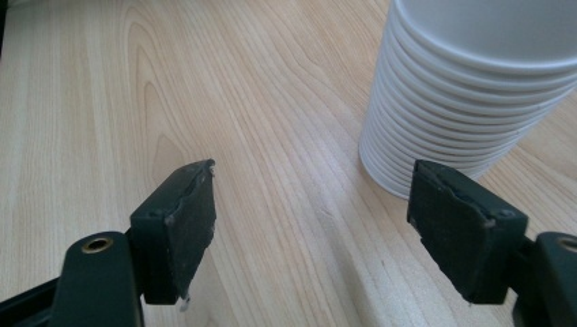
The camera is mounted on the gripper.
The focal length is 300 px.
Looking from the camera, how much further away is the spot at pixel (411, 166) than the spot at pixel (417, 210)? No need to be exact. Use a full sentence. Measured from the camera, the spot at pixel (411, 166) sits behind the spot at pixel (417, 210) by 5 centimetres.
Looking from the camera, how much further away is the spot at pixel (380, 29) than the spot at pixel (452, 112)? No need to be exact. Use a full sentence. Measured from the camera, the spot at pixel (380, 29) sits behind the spot at pixel (452, 112) by 14 centimetres.
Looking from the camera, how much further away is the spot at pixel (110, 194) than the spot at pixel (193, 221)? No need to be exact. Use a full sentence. Measured from the camera, the spot at pixel (110, 194) sits behind the spot at pixel (193, 221) by 11 centimetres.
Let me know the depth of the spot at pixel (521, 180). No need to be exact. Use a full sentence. In camera coordinates, the spot at pixel (521, 180) has a depth of 17 centimetres.
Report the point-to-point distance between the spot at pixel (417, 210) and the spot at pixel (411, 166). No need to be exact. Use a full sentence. As the crow flies, the spot at pixel (417, 210) to the spot at pixel (411, 166) is 5 centimetres.
